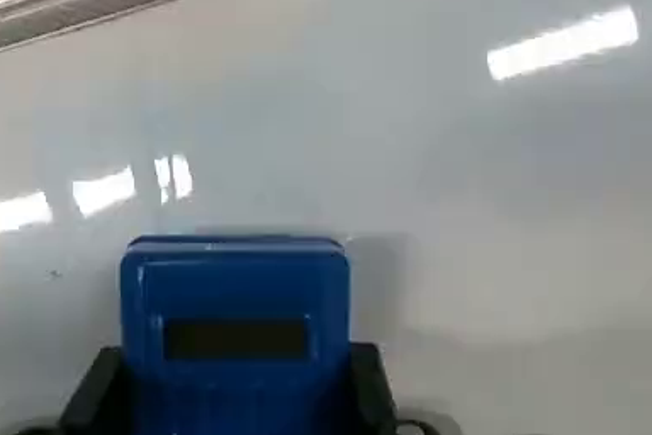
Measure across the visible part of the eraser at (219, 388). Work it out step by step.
Real size ≈ 4.3 cm
Endpoints: (135, 389), (341, 387)
Size in pixels = √((341 - 135)² + (389 - 387)²) = 206 px
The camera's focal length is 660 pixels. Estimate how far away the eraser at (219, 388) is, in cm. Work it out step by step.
Distance = focal length × real size / size in pixels = 660 × 4.3 / 206 = 13.8 cm
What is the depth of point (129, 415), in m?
0.14
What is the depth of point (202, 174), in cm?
18.0
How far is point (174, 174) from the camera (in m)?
0.18
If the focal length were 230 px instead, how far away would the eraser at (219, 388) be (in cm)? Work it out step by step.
Distance = focal length × real size / size in pixels = 230 × 4.3 / 206 = 4.8 cm
